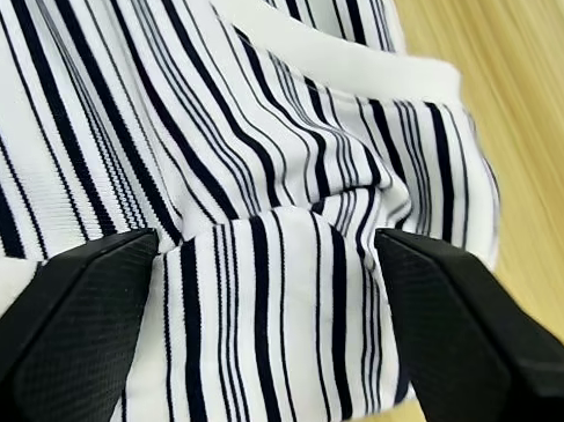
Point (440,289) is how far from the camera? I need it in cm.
That's 6.8 centimeters.
